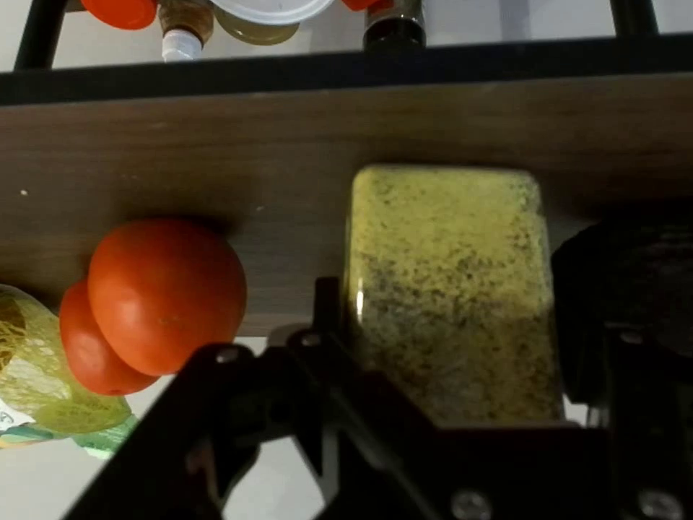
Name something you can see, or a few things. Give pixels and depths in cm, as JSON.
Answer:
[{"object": "dark avocado", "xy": [688, 274], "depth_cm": 15.2}, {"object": "top shelf", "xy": [226, 145], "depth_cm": 15.3}]

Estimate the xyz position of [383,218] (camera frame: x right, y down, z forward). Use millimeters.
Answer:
(10, -12, 147)

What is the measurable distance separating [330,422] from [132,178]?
11.5cm

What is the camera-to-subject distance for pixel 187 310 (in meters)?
0.187

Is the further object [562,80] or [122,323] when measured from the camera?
[122,323]

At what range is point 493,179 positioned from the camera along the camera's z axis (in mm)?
153

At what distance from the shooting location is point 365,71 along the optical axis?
0.129m

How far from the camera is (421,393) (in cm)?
13.2

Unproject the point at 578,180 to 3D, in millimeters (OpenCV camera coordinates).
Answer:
(73, -25, 166)

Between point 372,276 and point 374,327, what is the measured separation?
1.4 centimetres

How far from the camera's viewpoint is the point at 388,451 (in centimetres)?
8.1

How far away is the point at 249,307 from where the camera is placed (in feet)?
1.082

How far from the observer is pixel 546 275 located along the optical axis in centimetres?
14.4

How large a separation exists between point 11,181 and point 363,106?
126 mm

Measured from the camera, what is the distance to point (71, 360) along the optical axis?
24.9 centimetres

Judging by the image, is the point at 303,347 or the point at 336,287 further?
the point at 336,287

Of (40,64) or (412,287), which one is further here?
(40,64)

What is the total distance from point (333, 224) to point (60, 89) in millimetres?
101
